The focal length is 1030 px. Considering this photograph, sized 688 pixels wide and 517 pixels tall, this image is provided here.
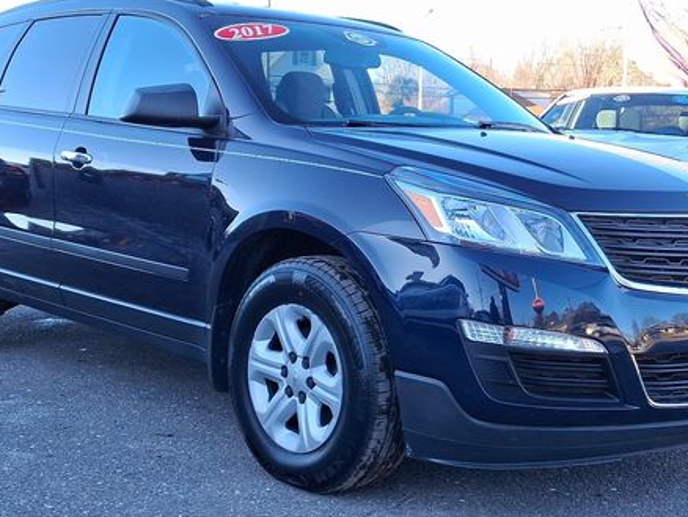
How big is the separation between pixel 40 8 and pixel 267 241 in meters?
2.25

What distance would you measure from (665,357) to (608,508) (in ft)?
2.18

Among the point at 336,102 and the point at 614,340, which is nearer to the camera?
the point at 614,340

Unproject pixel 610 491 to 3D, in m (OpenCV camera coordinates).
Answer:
(0.97, 0.84, 3.71)

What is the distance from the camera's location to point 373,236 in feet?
10.9

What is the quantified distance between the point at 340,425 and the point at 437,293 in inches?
23.0

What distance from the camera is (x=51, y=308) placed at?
4.85 meters

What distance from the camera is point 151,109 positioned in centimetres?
388

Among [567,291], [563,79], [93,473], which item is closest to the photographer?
[567,291]

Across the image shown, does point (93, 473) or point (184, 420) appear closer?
point (93, 473)

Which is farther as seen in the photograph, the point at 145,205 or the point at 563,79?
the point at 563,79

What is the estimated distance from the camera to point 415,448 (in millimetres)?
3266

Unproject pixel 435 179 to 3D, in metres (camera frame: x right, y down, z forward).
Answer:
(0.29, -0.25, 3.28)

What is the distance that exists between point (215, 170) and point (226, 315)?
550mm

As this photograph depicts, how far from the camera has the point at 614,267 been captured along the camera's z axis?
317cm

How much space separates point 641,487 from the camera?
12.3 feet

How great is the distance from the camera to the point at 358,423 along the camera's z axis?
10.8ft

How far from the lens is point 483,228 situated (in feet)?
10.4

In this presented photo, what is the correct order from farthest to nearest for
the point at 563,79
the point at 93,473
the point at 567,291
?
the point at 563,79, the point at 93,473, the point at 567,291

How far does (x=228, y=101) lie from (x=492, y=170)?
116 cm

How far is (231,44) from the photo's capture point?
4.14 metres

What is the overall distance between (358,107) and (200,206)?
81cm

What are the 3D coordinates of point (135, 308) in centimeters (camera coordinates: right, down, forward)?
(-87, 21, 427)
